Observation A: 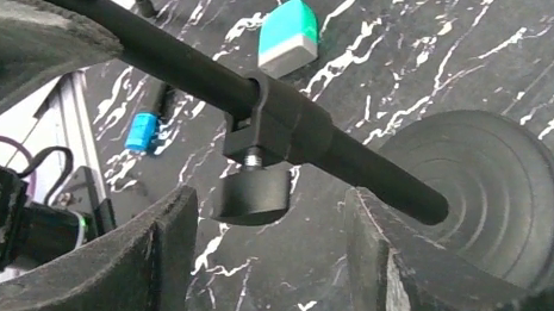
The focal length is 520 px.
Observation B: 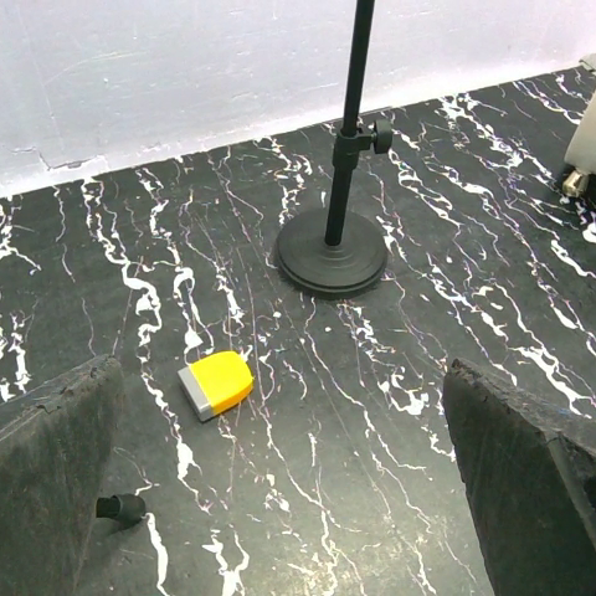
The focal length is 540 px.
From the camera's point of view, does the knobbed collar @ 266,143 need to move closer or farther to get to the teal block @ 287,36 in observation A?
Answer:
farther
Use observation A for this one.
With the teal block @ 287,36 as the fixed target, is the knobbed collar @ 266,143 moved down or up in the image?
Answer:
up
